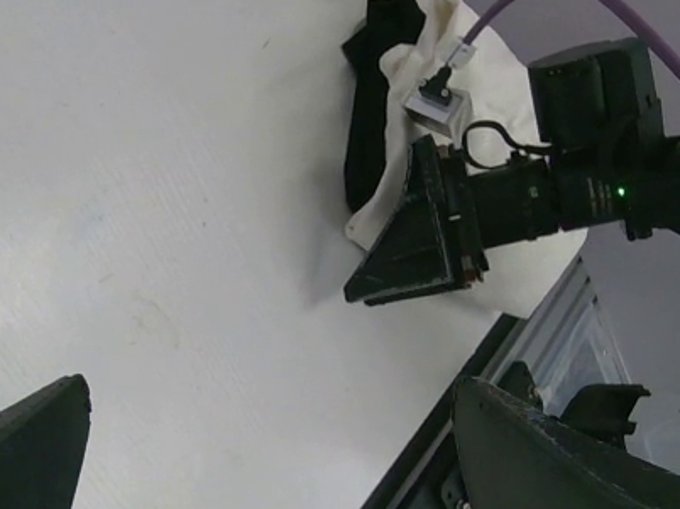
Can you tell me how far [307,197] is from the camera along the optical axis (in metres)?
0.528

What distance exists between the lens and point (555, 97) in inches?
17.74

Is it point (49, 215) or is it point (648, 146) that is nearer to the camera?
point (49, 215)

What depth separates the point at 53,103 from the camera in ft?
1.266

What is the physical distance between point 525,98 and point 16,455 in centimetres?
58.9

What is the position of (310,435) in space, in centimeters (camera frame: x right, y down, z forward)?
(-2.3, 13.7, 49.3)

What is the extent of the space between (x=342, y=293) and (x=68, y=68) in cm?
26.3

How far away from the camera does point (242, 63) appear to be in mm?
500

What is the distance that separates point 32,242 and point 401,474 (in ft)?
1.183

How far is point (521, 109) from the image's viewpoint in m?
0.618

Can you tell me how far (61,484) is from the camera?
0.398ft

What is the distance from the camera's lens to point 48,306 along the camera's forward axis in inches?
14.25

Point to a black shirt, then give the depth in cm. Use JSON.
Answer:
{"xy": [369, 87], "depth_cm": 56.7}

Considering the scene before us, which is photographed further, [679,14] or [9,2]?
[679,14]

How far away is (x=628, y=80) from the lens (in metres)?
0.439

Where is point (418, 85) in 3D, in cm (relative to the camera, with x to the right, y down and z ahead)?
(5.7, -12.5, 51.7)

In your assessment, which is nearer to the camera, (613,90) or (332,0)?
(613,90)

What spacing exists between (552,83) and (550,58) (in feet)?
0.099
